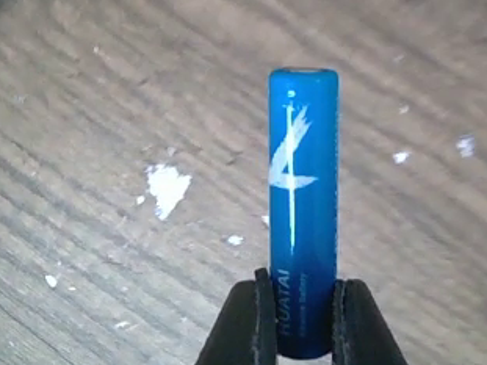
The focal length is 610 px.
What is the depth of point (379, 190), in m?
0.223
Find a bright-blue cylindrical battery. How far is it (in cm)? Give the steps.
Location: (301, 93)
Endpoints: (303, 69), (303, 357)
Size in pixels = 357 - 69 = 288 px
Real size ≈ 4.2 cm
Distance from the camera = focal length · real size / size in pixels = 610 · 4.2 / 288 = 8.9 cm
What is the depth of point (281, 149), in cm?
8.4
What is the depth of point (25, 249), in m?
0.234
